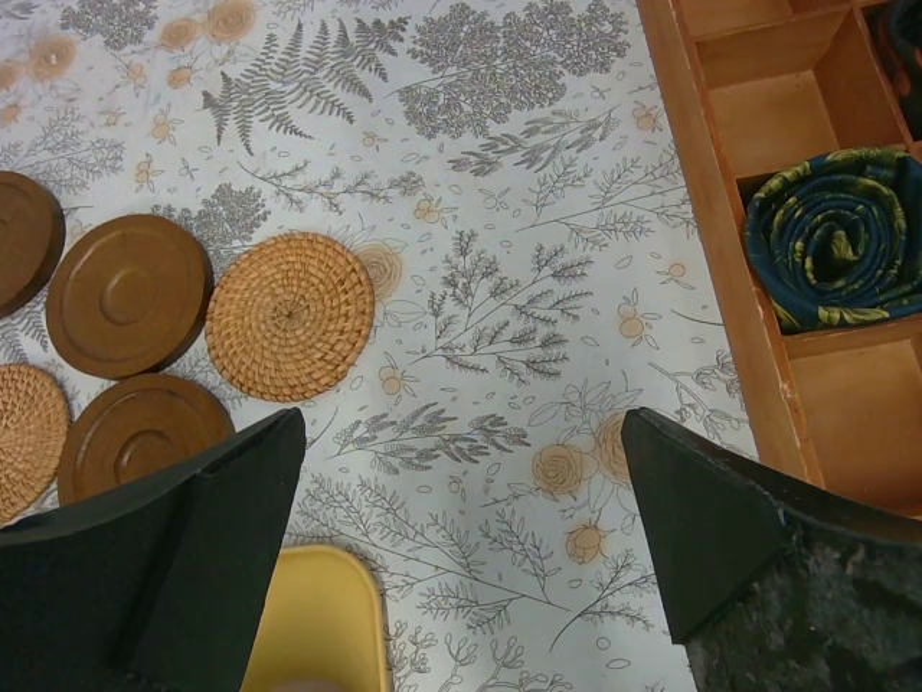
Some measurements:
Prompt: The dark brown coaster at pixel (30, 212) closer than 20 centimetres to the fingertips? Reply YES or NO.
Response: NO

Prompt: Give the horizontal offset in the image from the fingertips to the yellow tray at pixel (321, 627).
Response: 75 millimetres to the left to line up with the yellow tray at pixel (321, 627).

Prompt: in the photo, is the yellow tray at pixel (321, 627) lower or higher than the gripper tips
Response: The yellow tray at pixel (321, 627) is lower in the photo.

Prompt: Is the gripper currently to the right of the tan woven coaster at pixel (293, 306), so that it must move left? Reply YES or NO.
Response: YES

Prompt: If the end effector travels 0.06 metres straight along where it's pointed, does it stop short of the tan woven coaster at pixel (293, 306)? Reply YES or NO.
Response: YES

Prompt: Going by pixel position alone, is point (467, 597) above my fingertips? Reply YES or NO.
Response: NO.

